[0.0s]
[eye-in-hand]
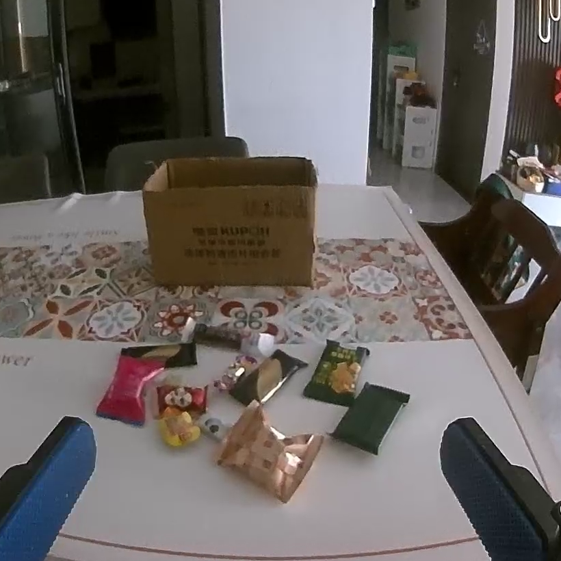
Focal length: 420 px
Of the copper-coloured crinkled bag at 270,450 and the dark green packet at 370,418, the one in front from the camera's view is the copper-coloured crinkled bag.
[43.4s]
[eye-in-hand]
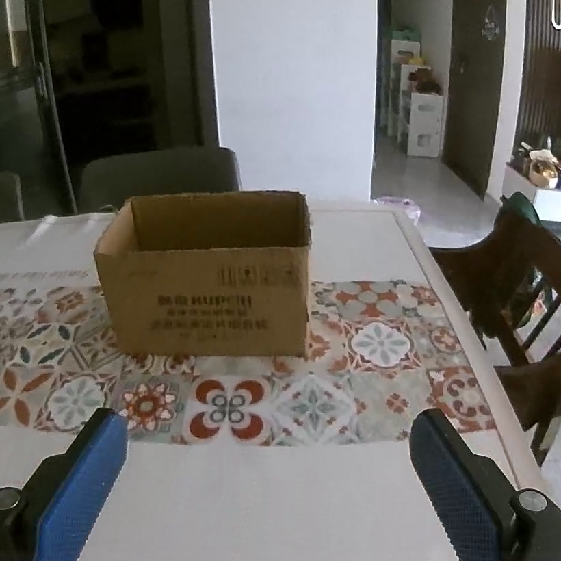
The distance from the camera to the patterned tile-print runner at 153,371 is 19 inches.
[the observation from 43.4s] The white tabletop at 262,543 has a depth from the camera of 12 inches.
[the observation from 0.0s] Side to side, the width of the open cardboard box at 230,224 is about 9 inches.
